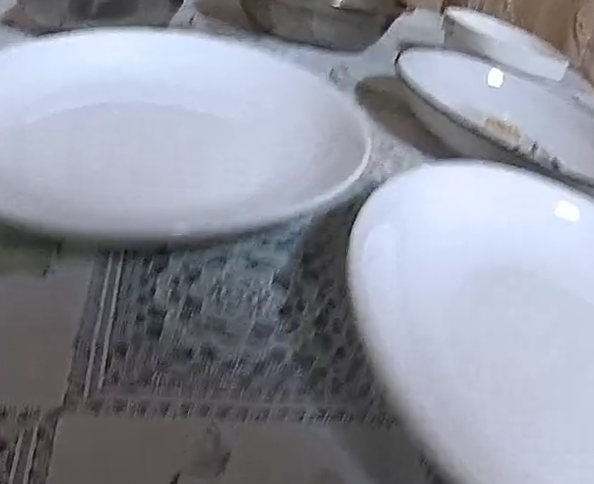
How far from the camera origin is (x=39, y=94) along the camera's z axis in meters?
0.264

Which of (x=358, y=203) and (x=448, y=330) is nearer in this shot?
(x=448, y=330)

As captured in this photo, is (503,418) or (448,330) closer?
(503,418)

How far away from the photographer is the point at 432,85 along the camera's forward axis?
1.207 ft

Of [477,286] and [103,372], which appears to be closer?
[103,372]

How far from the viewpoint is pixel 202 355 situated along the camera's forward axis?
16.4 centimetres

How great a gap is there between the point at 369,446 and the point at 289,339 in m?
0.044

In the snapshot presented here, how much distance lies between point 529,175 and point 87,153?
0.205m

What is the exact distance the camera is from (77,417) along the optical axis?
137 millimetres

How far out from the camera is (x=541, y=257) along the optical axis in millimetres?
238

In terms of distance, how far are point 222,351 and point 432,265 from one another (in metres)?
0.086

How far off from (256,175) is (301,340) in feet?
0.302

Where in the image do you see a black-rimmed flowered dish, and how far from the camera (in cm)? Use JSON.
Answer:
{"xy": [516, 129], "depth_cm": 37.5}

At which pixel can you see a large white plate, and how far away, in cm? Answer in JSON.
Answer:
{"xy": [541, 363], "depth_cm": 19.3}

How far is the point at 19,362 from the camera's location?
0.146m

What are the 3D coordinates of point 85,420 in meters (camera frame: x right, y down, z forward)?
(-0.056, 0.048, 0.136)

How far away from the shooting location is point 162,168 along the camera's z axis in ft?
0.777

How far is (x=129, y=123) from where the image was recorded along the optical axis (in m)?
0.266

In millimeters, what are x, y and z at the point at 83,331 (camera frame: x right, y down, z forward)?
(-65, 27, 161)

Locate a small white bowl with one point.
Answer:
(499, 40)
